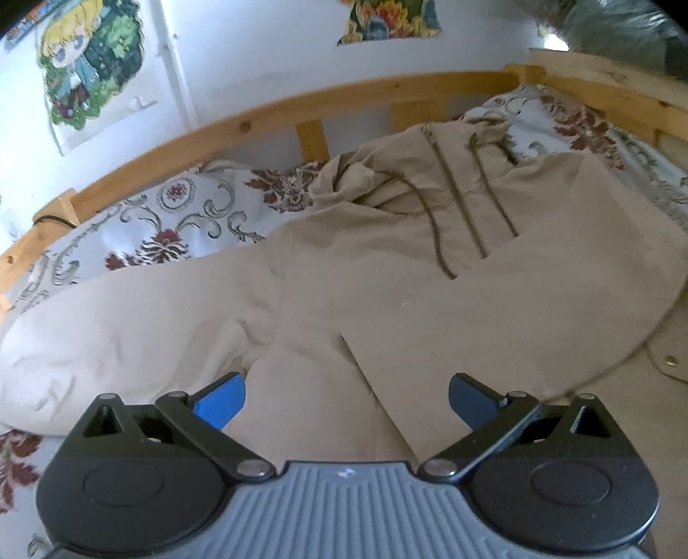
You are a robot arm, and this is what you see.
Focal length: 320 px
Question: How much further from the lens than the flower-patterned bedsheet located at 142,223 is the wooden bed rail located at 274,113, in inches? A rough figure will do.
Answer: About 4 inches

